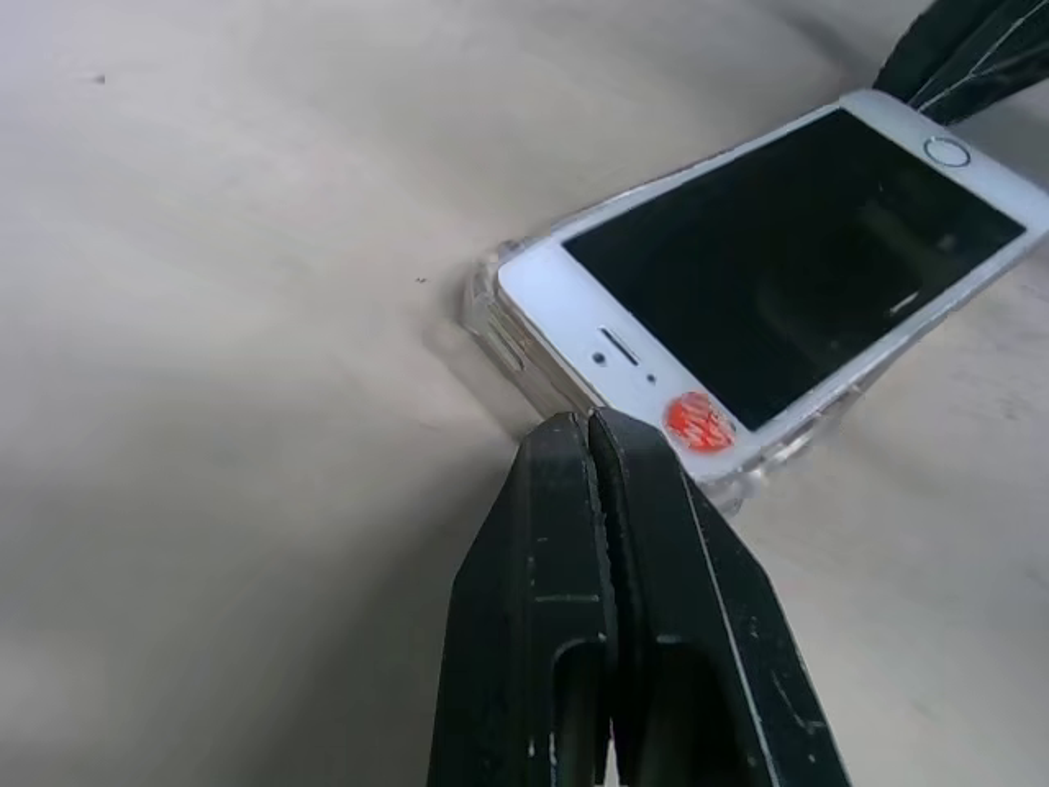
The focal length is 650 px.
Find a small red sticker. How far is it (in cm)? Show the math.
Position in the image: (700, 422)
Edges: (676, 398), (717, 451)
Size in pixels = √((717 - 676)² + (451 - 398)²) = 67 px
Actual size ≈ 1.1 cm
Depth = focal length · actual size / size in pixels = 650 · 1.1 / 67 = 10.7 cm
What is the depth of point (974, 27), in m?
0.15
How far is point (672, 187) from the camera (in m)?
0.13
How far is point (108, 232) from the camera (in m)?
0.11
